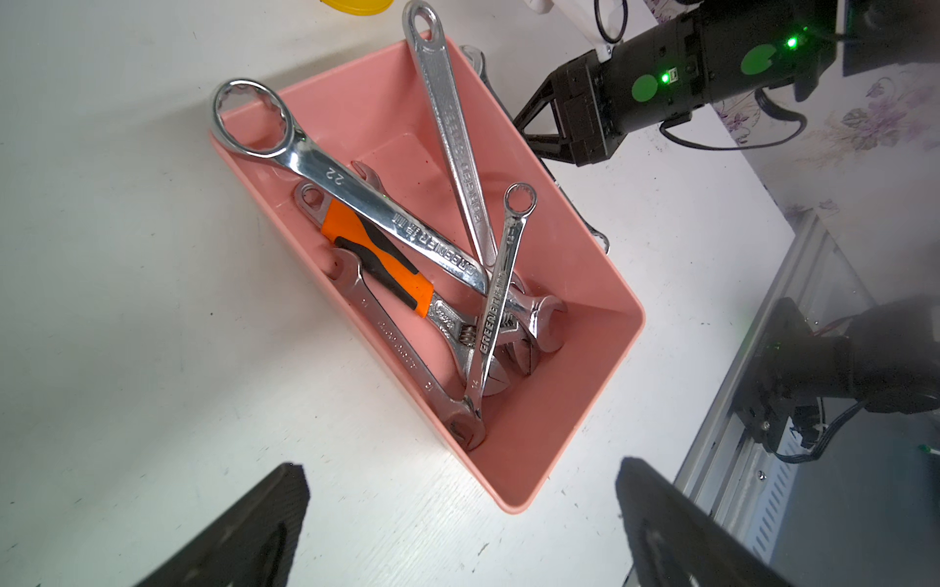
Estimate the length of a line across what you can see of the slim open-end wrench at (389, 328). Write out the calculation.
Real span ≈ 15.7 cm
Edges: (338, 262), (478, 444)
Span in the image = √((478 − 338)² + (444 − 262)²) = 230 px
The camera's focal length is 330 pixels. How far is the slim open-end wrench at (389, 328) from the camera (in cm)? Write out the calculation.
Distance = focal length × real span ÷ span in the image = 330 × 15.7 ÷ 230 = 22.5 cm
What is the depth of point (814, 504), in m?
0.389
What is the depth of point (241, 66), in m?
0.241
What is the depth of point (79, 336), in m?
0.178
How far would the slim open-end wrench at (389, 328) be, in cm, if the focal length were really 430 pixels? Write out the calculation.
Distance = focal length × real span ÷ span in the image = 430 × 15.7 ÷ 230 = 29.4 cm
